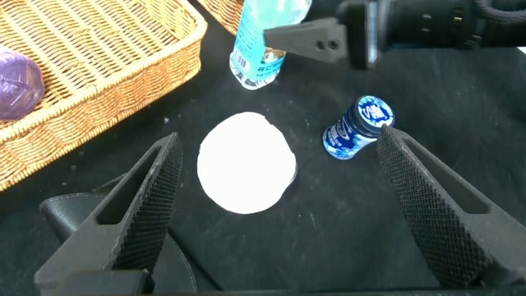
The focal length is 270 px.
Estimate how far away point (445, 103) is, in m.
0.44
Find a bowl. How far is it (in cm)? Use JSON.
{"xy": [246, 163], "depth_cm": 27.8}
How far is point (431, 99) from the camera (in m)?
0.44
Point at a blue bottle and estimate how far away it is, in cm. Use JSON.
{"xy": [357, 127], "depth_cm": 28.5}
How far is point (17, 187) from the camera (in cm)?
23.5
